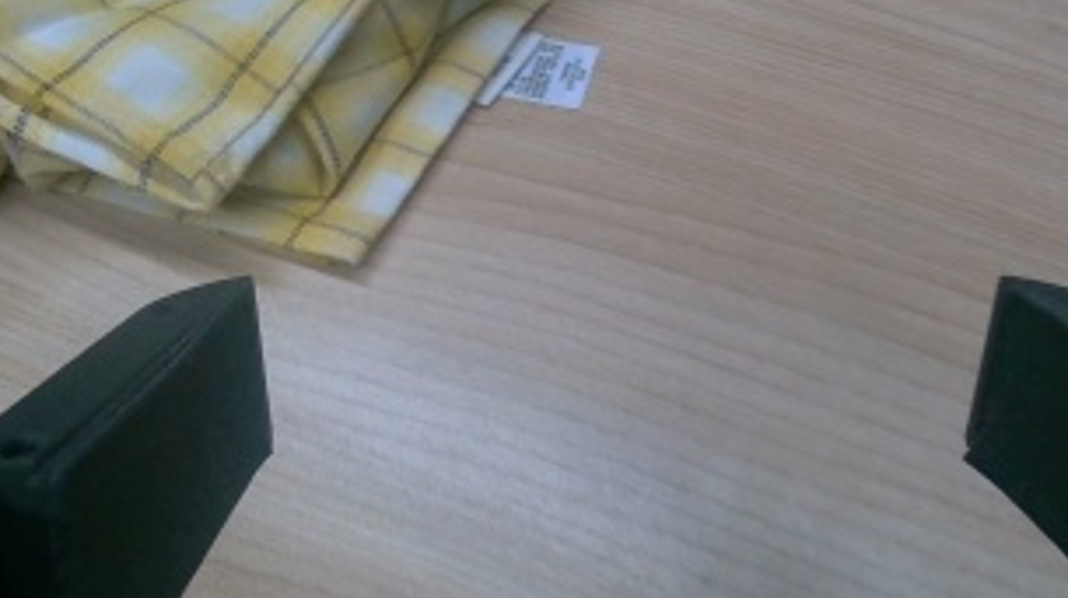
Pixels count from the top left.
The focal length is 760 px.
> Is the breadth of the small white care label smaller than 4 centimeters? Write 1 for yes and 0 for no.
1
> Estimate the camera's range to the small white care label. Give it in cm. No need to be exact.
21 centimeters.
